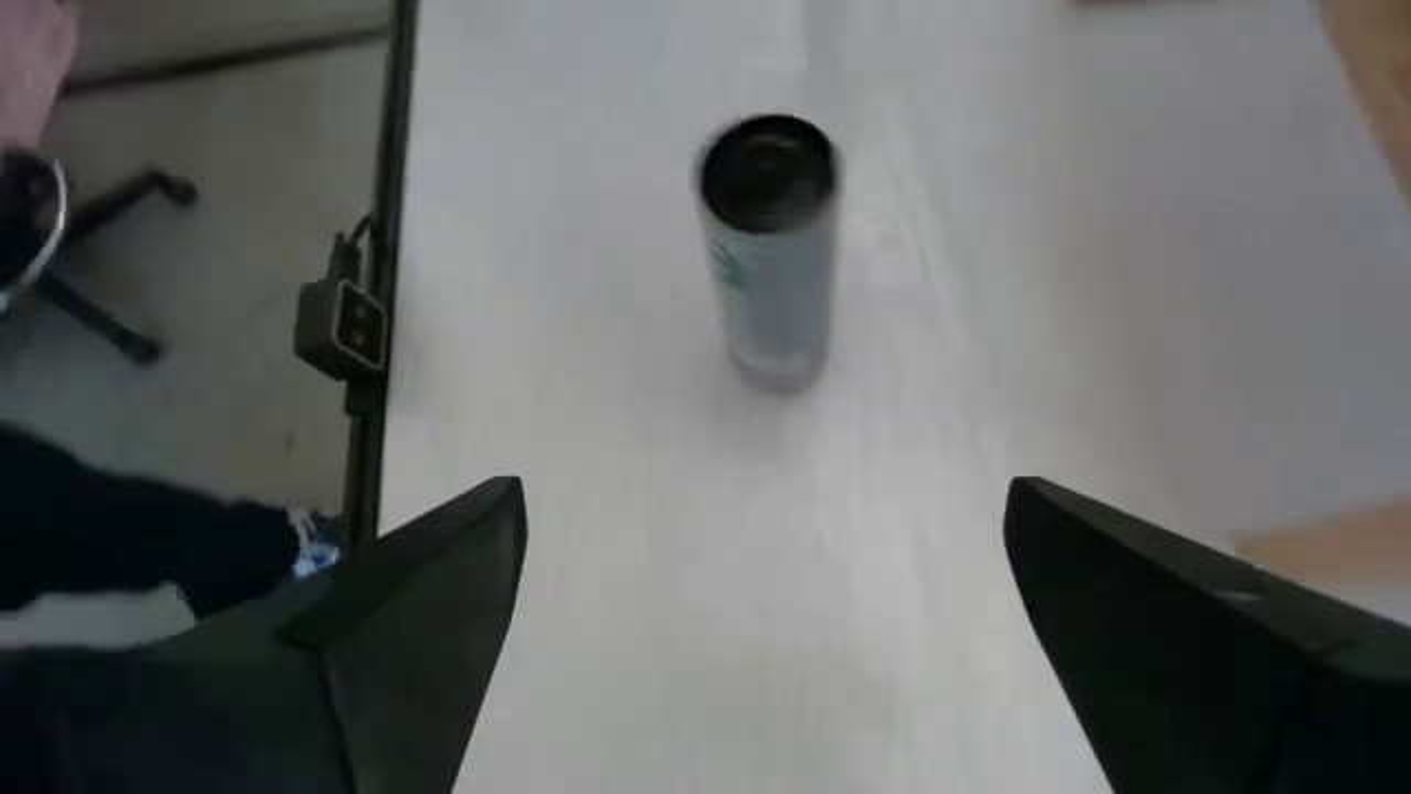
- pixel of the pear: Not in view
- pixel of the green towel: Not in view
